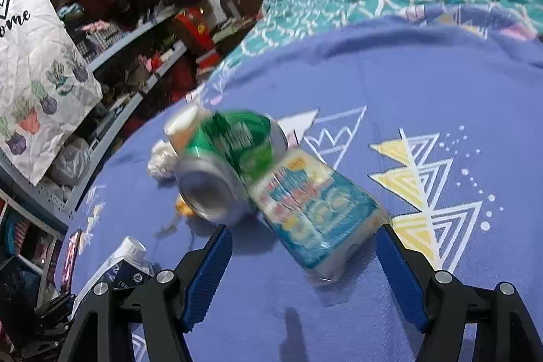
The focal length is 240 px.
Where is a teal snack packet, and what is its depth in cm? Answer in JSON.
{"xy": [323, 212], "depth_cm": 15.4}
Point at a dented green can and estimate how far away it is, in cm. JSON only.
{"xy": [225, 165], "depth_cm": 17.6}
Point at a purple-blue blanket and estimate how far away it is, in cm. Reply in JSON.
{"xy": [479, 83], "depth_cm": 21.7}
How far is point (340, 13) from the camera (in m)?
0.66
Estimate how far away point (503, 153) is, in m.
0.16
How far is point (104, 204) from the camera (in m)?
0.40
